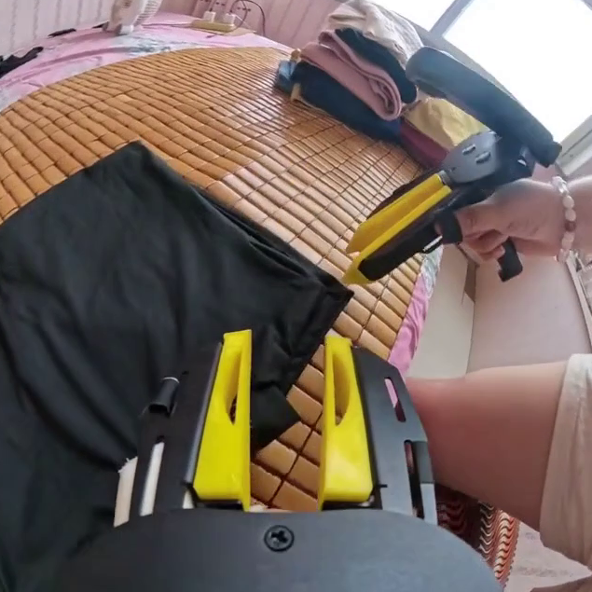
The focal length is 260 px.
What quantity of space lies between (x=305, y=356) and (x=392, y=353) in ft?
0.41

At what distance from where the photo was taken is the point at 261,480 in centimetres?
18.3

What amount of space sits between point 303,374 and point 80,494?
0.23 metres

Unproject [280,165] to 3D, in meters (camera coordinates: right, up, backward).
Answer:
(-0.024, 0.209, -0.395)

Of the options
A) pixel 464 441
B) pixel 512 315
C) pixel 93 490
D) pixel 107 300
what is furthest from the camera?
pixel 512 315

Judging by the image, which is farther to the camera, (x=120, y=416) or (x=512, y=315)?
(x=512, y=315)

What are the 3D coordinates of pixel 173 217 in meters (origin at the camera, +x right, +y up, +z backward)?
(-0.133, 0.090, -0.268)

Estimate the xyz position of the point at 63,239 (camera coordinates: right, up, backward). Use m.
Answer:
(-0.242, 0.069, -0.210)

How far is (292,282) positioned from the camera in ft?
0.94

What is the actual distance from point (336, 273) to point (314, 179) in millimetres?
185

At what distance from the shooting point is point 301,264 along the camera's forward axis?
0.986 feet

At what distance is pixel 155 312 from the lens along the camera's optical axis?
213mm

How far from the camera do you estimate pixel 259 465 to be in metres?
0.19

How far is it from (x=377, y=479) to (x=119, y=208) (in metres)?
0.33

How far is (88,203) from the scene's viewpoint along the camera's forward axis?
24.0 cm

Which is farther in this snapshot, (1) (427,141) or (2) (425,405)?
(1) (427,141)

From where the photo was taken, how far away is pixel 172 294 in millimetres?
228

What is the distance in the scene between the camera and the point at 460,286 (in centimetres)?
165.8

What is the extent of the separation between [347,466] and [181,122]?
52.0 centimetres

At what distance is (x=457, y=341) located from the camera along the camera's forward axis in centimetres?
139.6

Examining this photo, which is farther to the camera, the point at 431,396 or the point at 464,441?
the point at 431,396

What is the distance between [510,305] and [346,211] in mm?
1566

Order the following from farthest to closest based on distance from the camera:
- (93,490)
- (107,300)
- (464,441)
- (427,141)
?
1. (427,141)
2. (464,441)
3. (107,300)
4. (93,490)
